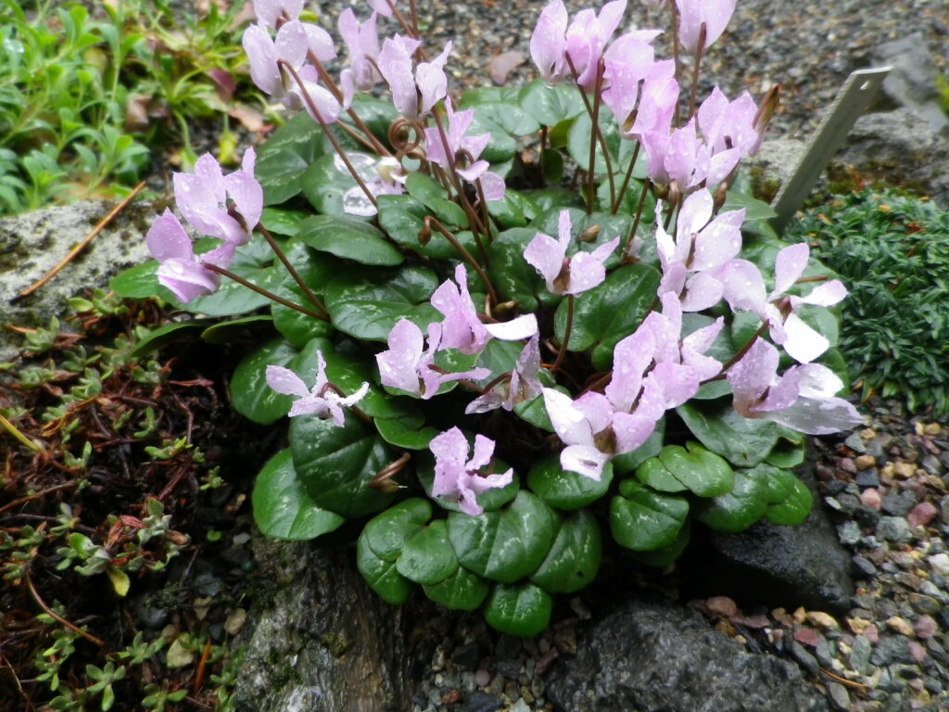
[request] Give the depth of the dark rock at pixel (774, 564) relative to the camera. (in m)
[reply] 0.277 meters
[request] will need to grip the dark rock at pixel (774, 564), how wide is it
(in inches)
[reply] 1.9 inches
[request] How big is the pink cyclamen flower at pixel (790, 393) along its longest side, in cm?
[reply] 3.4 centimeters
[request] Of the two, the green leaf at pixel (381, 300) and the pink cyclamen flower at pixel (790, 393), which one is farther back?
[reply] The green leaf
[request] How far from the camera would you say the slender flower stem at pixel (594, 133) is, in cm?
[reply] 26.9 centimeters
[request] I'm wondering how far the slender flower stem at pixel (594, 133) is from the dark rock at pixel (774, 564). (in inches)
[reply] 5.4 inches
